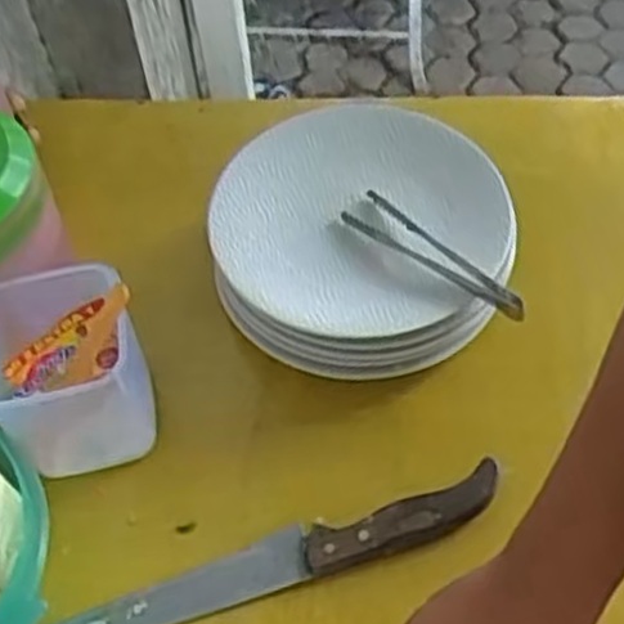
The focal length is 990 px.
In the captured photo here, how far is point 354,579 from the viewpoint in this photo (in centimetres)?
57.4

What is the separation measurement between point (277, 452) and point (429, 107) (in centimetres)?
29.4

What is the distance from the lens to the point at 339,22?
82.87 inches

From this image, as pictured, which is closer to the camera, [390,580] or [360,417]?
[390,580]

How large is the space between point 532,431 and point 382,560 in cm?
13.0

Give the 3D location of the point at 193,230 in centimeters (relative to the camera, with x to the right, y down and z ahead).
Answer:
(-9.4, -6.5, 78.8)

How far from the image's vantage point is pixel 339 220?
0.685 meters

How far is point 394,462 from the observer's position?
0.638 meters

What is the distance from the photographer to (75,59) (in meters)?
1.134

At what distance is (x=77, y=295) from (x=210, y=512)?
160mm

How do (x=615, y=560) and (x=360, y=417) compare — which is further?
(x=360, y=417)

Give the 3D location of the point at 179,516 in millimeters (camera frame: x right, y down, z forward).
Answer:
(-83, 128, 624)

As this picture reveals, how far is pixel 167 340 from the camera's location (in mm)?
703

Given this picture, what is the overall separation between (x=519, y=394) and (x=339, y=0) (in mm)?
1594

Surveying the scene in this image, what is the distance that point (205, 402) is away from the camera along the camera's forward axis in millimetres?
668

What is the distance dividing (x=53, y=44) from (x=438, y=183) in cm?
60.5

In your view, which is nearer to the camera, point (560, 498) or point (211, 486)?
point (560, 498)

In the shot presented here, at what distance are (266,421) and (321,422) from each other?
36 mm

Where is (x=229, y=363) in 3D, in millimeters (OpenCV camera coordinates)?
(-58, 37, 708)

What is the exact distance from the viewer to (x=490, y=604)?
1.479ft

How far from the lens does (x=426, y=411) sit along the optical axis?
64.4 centimetres

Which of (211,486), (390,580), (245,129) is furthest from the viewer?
(245,129)

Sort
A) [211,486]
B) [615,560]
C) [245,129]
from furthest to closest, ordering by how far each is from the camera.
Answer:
[245,129] → [211,486] → [615,560]
